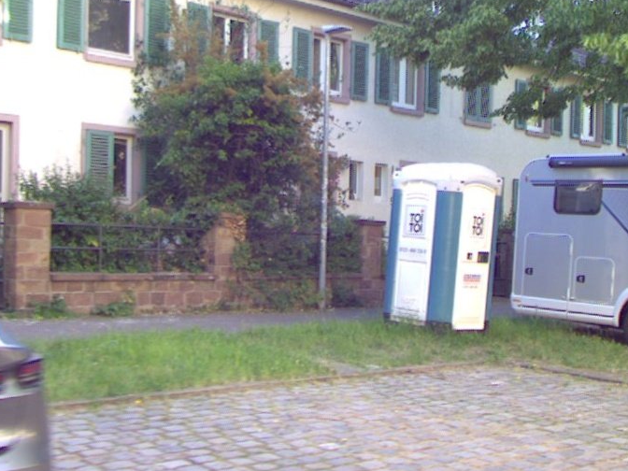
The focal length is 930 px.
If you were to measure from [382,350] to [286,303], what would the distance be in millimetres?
4629

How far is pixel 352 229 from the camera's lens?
1705cm

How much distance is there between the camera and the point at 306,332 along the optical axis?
11456 millimetres

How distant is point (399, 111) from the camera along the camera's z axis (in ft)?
77.2

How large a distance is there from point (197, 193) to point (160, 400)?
7.99m

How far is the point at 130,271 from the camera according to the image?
13.5 metres

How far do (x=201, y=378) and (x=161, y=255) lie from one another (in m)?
6.34

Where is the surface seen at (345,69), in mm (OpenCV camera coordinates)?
(616, -3183, 18725)

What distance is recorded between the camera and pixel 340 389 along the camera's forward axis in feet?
27.7

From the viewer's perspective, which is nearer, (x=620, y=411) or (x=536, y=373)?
(x=620, y=411)

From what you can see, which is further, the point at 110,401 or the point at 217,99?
the point at 217,99

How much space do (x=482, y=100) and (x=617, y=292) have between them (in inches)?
531

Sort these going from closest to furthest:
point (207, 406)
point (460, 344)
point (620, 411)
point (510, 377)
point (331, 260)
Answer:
point (207, 406)
point (620, 411)
point (510, 377)
point (460, 344)
point (331, 260)

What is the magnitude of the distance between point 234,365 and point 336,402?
142 cm

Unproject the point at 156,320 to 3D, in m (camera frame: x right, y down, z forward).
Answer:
(-2.18, 1.12, 12.68)

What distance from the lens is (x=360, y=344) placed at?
422 inches

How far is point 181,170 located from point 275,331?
474 centimetres

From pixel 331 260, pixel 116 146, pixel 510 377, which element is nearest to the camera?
pixel 510 377

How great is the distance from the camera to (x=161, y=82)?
18.6m

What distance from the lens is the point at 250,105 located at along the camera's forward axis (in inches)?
585

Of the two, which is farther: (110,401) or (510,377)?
(510,377)

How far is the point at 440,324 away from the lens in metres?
12.3

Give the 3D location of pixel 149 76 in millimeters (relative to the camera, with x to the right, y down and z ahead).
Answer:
(-3277, -3058, 18404)
